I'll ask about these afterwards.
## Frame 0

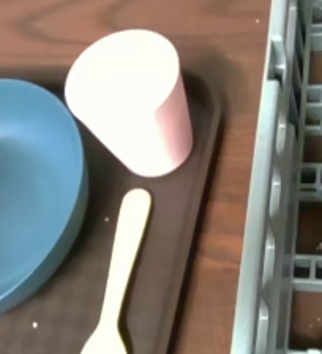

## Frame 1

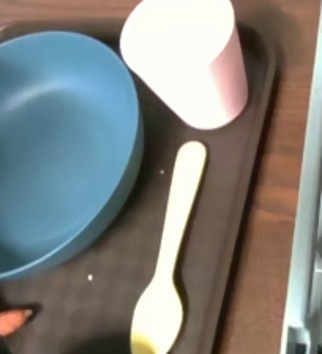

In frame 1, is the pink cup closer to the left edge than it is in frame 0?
no
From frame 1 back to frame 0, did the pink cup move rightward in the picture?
no
